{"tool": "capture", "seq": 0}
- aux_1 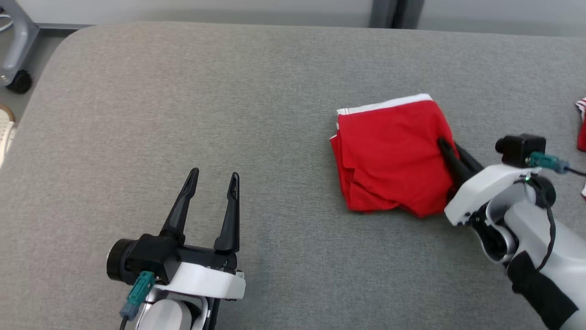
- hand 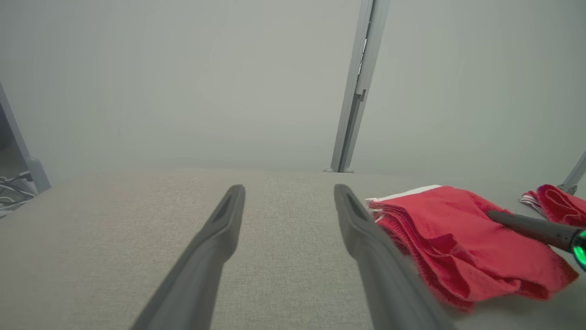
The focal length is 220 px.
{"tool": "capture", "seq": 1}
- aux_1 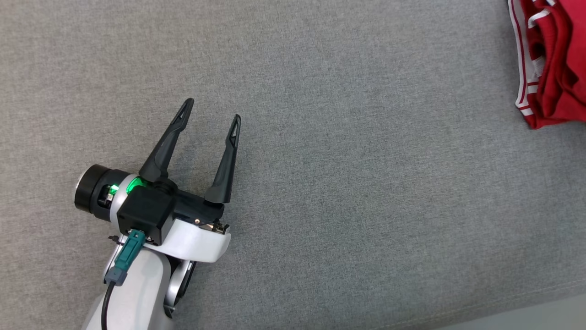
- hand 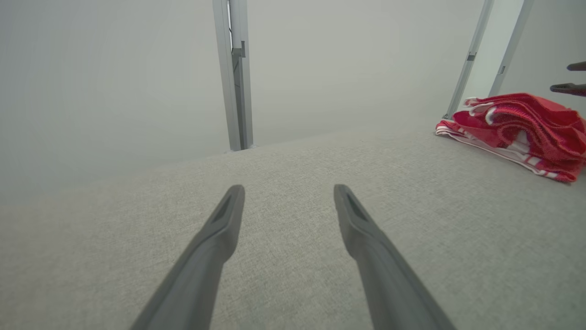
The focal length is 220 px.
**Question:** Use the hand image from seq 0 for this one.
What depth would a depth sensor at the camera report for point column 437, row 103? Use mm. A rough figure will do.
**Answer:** 704 millimeters.

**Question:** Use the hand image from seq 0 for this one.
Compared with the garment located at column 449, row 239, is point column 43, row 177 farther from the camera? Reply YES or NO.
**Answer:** YES.

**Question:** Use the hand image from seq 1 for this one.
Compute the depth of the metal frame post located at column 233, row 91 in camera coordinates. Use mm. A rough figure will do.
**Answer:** 562 millimeters.

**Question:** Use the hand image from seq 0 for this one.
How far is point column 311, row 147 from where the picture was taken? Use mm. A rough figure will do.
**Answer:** 740 millimeters.

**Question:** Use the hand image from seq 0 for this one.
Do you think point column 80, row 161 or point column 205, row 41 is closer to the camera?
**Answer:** Point column 205, row 41.

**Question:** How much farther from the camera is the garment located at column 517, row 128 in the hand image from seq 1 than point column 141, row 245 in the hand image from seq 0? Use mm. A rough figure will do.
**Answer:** 43 millimeters.

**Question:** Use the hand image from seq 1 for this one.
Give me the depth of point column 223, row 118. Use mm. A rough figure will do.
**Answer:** 575 millimeters.

